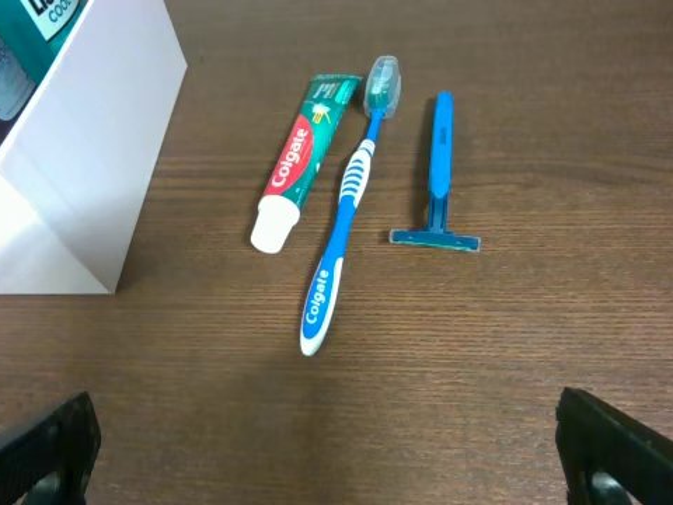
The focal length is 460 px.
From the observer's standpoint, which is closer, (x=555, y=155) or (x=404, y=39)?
(x=555, y=155)

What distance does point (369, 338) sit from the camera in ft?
0.680

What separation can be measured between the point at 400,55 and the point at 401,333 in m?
0.209

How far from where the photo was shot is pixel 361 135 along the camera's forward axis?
0.917ft

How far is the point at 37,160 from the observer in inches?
6.68

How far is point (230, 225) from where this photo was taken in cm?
24.8

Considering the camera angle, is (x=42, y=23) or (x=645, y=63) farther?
(x=645, y=63)

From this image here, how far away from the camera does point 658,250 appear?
0.223m

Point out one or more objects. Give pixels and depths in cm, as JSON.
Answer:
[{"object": "blue-and-white toothbrush", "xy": [345, 204], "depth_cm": 23.9}, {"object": "blue razor", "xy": [438, 177], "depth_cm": 23.6}, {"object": "Colgate toothpaste tube", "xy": [297, 160], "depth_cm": 24.5}]

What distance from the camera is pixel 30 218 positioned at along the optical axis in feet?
0.564

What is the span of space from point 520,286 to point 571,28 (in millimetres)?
219

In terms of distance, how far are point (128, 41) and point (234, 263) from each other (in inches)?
5.33

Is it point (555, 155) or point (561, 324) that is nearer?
point (561, 324)

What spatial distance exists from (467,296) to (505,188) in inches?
2.81

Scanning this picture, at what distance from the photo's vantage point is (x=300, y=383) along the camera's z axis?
0.649 feet

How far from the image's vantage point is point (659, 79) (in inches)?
11.40

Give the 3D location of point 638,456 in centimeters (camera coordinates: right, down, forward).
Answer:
(4.7, 3.2, 7.3)

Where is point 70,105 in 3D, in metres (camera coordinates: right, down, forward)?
(-0.115, -0.063, 0.190)
